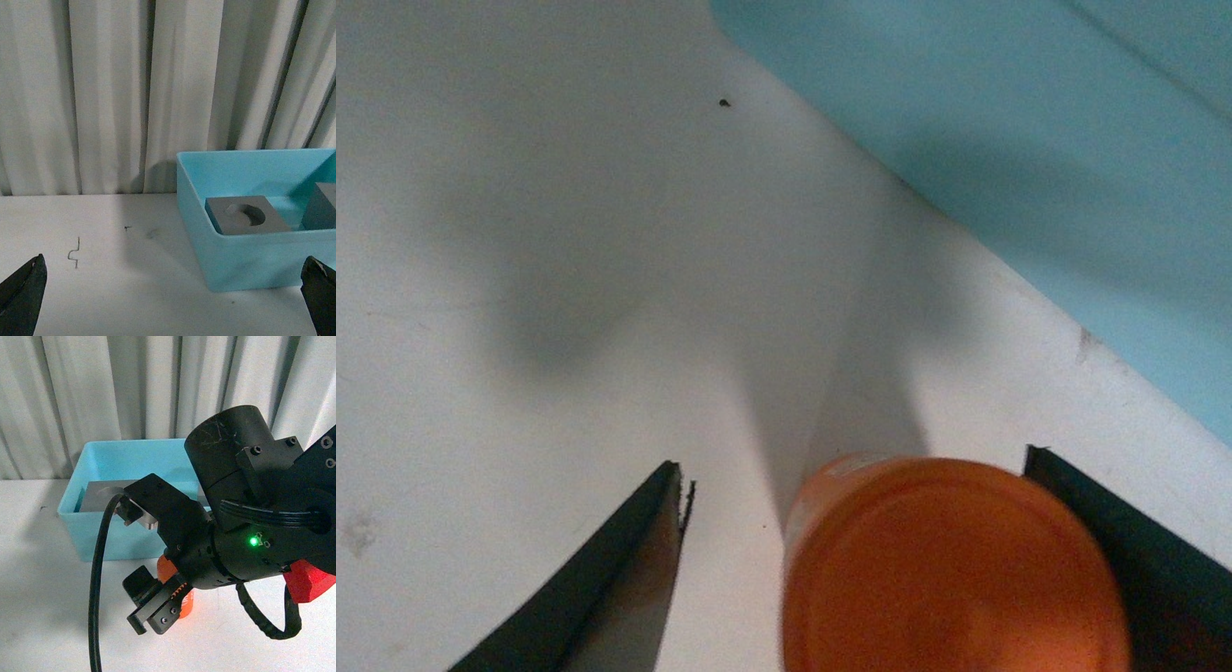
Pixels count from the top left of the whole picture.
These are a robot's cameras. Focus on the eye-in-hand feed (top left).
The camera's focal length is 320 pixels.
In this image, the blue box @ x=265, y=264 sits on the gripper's right.
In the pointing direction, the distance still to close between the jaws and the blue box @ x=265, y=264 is 8.3 in.
